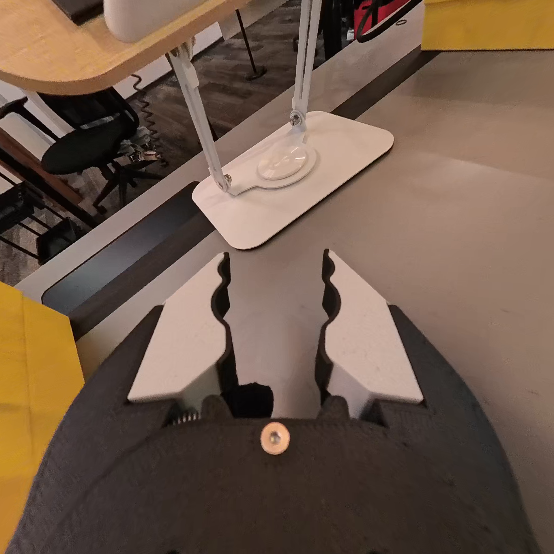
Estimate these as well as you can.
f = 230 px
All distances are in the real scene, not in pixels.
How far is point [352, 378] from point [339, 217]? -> 7.6 inches
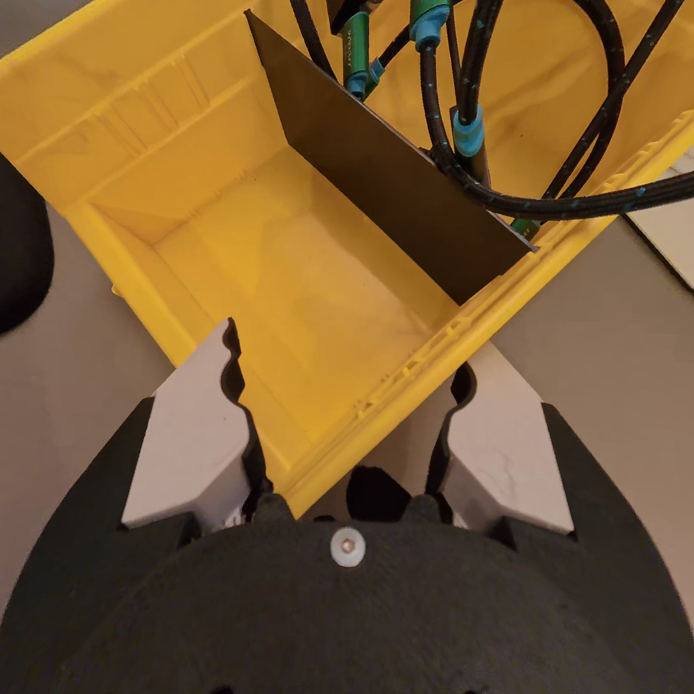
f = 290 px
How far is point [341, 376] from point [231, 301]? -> 3.6 inches
